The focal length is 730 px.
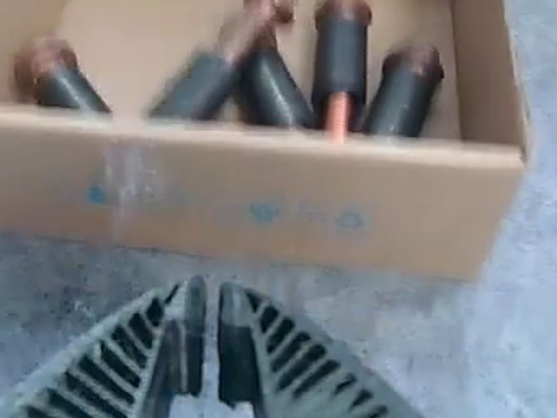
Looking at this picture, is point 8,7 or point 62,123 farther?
point 8,7

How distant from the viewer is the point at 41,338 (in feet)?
0.650

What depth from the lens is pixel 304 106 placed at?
232 mm

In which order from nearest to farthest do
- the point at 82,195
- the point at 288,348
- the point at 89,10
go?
the point at 288,348 < the point at 82,195 < the point at 89,10

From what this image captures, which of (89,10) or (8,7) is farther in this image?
(89,10)

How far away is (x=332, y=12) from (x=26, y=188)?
121 millimetres

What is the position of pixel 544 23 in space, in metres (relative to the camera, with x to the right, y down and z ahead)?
(0.101, -0.071, 0.279)

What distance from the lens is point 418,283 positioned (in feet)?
0.694

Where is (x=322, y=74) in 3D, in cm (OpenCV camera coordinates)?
(1.4, -4.4, 23.8)

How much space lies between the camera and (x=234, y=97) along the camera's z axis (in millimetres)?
243

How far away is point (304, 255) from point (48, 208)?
7.2cm

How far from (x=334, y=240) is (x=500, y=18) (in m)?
0.080

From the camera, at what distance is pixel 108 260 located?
0.213 m

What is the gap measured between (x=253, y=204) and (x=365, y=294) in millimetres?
43

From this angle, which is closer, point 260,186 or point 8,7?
point 260,186

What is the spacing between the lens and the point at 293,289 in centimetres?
20.9

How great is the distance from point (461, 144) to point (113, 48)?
5.00 inches

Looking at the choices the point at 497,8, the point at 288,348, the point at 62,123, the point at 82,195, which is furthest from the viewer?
the point at 497,8

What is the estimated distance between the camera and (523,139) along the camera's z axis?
0.180 metres

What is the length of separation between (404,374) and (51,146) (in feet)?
0.352

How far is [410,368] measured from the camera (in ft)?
0.646

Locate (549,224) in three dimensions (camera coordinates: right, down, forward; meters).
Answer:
(0.082, 0.004, 0.225)

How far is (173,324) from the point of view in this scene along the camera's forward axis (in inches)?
4.47
